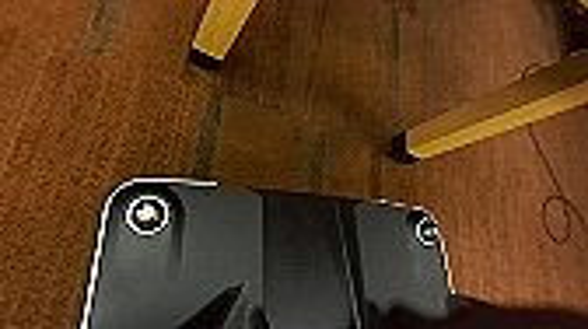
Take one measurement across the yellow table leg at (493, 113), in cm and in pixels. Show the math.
Physical size ~ 9.2 cm
Edges: (486, 97), (500, 129)
Apparent size = sqrt((500 - 486)**2 + (129 - 97)**2) = 35 px
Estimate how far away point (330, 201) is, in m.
0.65
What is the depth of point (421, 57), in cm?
130.8
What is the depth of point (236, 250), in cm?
47.9
